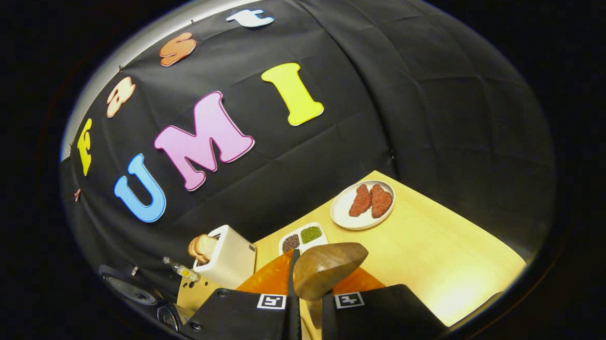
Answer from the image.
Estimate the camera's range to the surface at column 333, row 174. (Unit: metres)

0.767 m

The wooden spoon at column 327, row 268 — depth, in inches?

2.7 in

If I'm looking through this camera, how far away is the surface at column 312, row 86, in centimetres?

65.5 cm

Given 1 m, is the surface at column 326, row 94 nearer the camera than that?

yes

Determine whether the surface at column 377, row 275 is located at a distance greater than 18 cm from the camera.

yes

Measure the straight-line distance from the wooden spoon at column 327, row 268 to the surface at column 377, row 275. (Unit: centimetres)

31.9 cm

